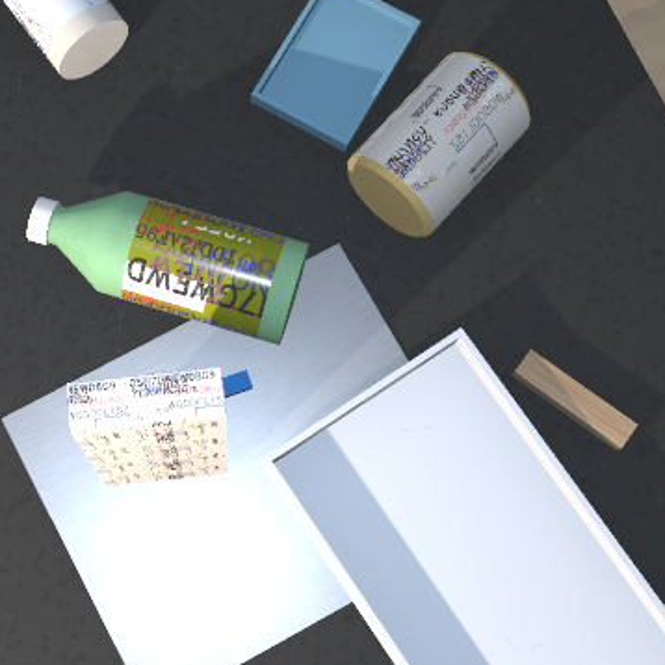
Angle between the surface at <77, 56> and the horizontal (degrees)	89 degrees
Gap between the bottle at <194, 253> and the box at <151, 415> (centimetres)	6.2 centimeters
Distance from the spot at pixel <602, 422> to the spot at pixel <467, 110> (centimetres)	22.4 centimeters
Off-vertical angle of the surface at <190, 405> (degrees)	90 degrees
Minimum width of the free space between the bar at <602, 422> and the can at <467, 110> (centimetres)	10.2 centimeters
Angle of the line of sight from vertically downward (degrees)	15 degrees
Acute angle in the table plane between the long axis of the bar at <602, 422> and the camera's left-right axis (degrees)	36 degrees
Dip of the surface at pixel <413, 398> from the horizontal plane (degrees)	0 degrees
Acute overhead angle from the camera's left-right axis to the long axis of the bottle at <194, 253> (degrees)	16 degrees
